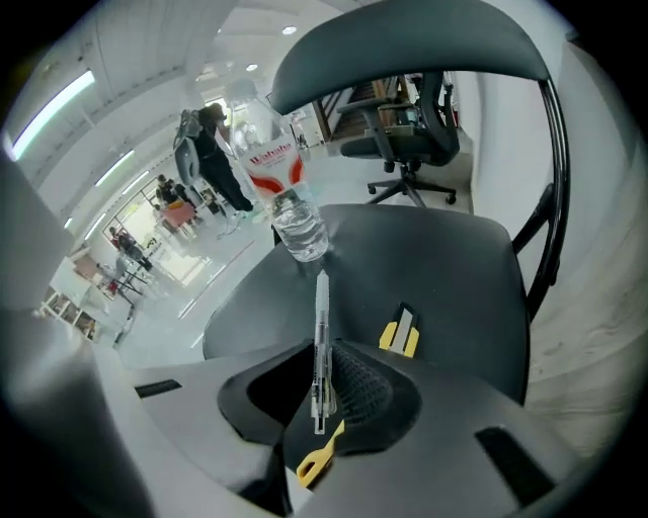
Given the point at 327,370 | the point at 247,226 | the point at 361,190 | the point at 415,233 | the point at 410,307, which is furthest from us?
the point at 247,226

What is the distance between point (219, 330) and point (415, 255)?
27.6 centimetres

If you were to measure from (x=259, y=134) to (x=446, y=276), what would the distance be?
229mm

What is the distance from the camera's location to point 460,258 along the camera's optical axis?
15.0 cm

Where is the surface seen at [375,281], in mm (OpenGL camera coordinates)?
(56, -20, -164)

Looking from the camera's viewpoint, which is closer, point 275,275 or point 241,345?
point 241,345

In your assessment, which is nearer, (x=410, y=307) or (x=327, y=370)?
(x=327, y=370)

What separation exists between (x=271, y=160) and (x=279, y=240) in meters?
0.21

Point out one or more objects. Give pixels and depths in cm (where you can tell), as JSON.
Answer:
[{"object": "slim clear pen", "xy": [321, 333]}, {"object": "bottle", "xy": [287, 197], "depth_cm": 14.3}]

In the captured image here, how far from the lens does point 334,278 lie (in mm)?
183

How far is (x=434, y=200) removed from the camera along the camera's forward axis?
33.14 inches

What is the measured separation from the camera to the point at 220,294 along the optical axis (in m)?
0.99

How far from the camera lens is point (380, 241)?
207mm

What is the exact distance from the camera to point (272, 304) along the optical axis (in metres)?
0.18

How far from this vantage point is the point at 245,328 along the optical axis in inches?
6.53

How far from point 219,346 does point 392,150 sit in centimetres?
103.9

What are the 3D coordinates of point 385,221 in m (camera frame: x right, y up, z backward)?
(0.100, 0.071, -0.237)

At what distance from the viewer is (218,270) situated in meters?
1.22
